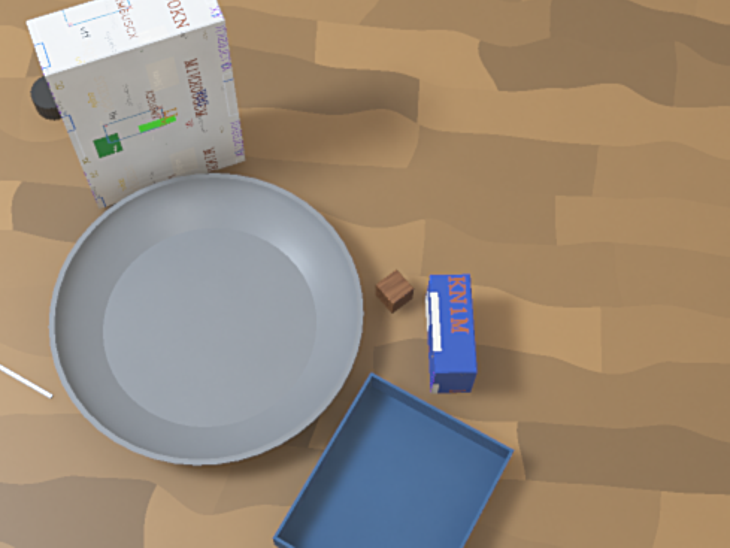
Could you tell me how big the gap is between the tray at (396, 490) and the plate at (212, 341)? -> 0.01 m
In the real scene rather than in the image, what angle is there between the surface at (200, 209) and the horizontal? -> 33°
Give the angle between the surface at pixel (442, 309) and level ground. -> 0°
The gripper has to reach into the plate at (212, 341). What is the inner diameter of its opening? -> 0.20 m
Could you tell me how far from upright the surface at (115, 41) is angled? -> 90°
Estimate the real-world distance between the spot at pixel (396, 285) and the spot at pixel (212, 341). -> 0.13 m
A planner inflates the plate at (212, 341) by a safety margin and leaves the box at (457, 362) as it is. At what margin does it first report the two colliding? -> 0.04 m
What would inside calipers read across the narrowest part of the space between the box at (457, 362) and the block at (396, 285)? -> 0.01 m
